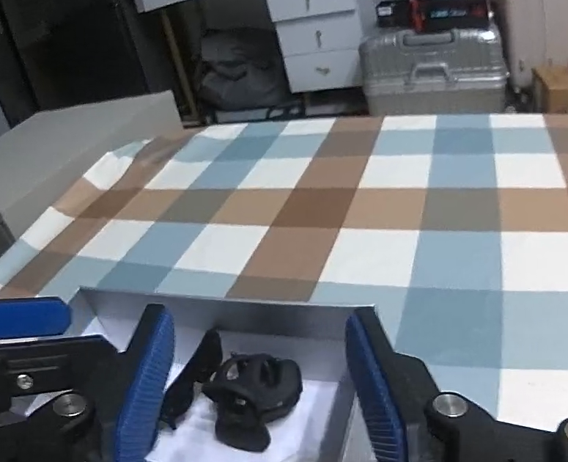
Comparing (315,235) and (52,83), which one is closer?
(315,235)

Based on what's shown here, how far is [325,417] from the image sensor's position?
0.734 feet

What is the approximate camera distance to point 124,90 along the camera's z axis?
2.000m

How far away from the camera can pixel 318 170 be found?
1.495 ft

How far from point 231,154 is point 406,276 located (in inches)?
11.95

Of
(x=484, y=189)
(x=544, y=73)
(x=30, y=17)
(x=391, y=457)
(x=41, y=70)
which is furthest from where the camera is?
(x=41, y=70)

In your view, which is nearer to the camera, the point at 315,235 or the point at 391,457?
the point at 391,457

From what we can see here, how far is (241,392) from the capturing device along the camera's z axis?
197mm

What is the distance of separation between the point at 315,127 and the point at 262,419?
0.406 metres

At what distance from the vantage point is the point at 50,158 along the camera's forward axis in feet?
1.848

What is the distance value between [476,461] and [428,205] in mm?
317

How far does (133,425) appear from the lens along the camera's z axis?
0.255 ft

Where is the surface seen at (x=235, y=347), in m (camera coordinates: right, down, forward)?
(-0.026, 0.064, 0.242)

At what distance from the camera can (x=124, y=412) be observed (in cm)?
7.6

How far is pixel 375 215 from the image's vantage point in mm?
367

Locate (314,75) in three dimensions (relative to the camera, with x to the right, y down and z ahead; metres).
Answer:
(0.126, -0.613, 1.711)

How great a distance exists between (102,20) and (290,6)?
89.9 centimetres

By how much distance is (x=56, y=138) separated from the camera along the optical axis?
2.103ft

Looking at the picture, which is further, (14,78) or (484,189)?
(14,78)

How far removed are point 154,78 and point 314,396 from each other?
2014 mm

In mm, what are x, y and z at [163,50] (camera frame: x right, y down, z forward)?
(-574, -859, 1992)

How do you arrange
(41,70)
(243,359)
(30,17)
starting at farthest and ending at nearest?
1. (41,70)
2. (30,17)
3. (243,359)

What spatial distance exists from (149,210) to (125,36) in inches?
66.47
